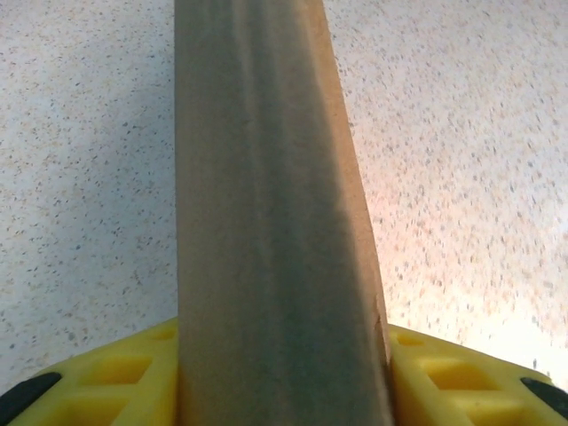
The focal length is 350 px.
### What's the depth to the point at column 372, row 62? Tell me briefly.
12.4 inches.

### Which sits in front relative to the camera, the point at column 423, row 280 or the paper box at column 266, row 177? Answer in a sentence.
The paper box at column 266, row 177 is closer to the camera.

### What's the range from the camera to the point at column 543, row 227? Answer in a sentence.
The depth is 9.9 inches.

### Depth ordering question: the point at column 191, row 240 in front of the point at column 123, row 224 relative to the camera?
Yes

### Tell me the distance from the viewpoint to the speckled worktop at column 81, row 133. Tell me briefly.
11.5 inches or so.

### what is distance between the point at column 372, row 62 and the speckled worktop at column 81, row 133
Answer in a sentence.
The distance is about 10.4 inches.

### What's the as-the-crow-flies distance from the point at column 191, row 240 to the paper box at column 266, row 177? Tell me briefly.
Approximately 0.9 inches.

